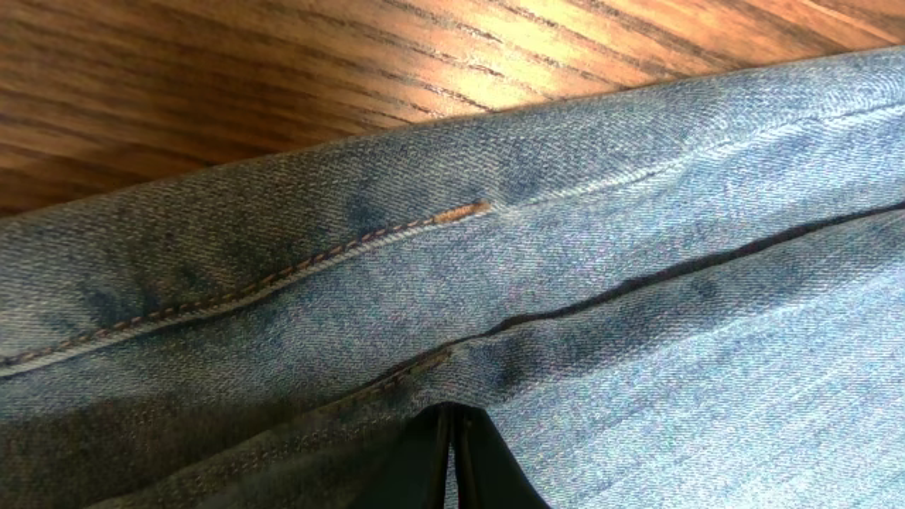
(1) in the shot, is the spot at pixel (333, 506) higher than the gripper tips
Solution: No.
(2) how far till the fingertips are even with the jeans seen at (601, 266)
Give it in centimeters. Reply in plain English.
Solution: Looks like 1.8 centimeters.
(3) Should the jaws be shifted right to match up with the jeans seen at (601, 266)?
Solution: yes
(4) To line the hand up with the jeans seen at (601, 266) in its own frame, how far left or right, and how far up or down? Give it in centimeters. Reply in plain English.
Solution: It's 3.3 centimeters right and 2.6 centimeters up.
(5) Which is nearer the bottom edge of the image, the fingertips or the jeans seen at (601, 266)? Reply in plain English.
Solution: The fingertips are nearer the bottom of the image than the jeans seen at (601, 266).
